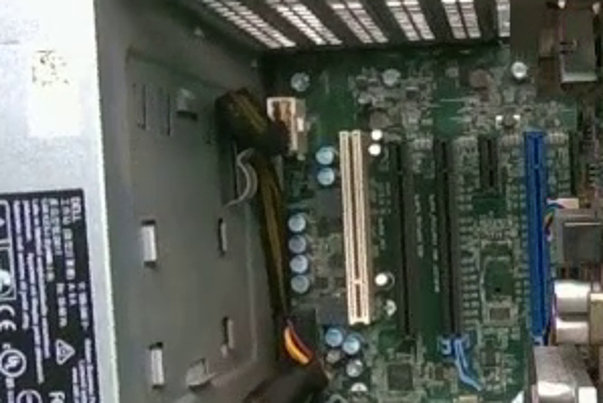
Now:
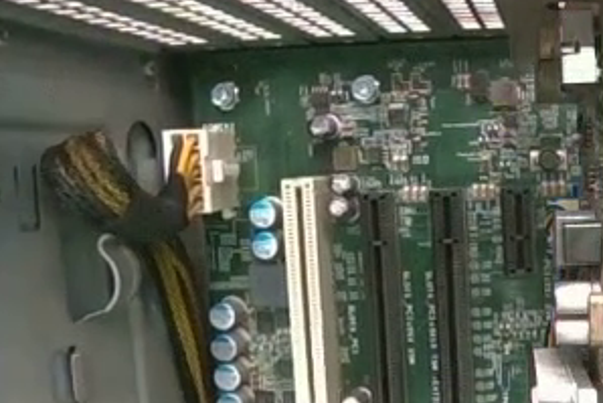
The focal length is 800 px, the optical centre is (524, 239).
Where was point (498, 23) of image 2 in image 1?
[477, 33]
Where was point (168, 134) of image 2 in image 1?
[270, 101]
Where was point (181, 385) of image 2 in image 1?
[267, 269]
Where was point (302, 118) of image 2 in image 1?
[350, 96]
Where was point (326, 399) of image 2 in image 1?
[366, 275]
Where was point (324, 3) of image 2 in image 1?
[382, 17]
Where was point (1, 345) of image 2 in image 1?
[197, 202]
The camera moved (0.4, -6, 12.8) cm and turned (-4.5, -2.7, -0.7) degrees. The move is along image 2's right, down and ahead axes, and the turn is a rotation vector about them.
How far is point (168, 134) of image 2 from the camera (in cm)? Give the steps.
Same point in image 1: (270, 101)
Lens distortion: small
With the camera's turn undone = (270, 101) rotated by (4.5, 2.7, 0.7) degrees = (309, 35)
Shift in x = 309 − 168 = 141 px
Pixels from centre = 309 − 524 = -215 px
Depth = (focal length × move right − pixels from centre × move ahead) / shift = (800 × 0.4 − (-215) × 12.8) / 141 = (320 − (-2752)) / 141 = 3072 / 141 = 21.8 cm
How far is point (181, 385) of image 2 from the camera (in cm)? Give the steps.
Same point in image 1: (267, 269)
Lens distortion: small
With the camera's turn undone = (267, 269) rotated by (4.5, 2.7, 0.7) degrees = (308, 203)
Shift in y = 203 − 385 = -182 px
Pixels from centre = 203 − 239 = -36 px
Depth = (focal length × move down − pixels from centre × move ahead) / shift = (800 × (-6) − (-36) × 12.8) / (-182) = (-4800 − (-460.8)) / (-182) = -4339.2 / (-182) = 23.8 cm
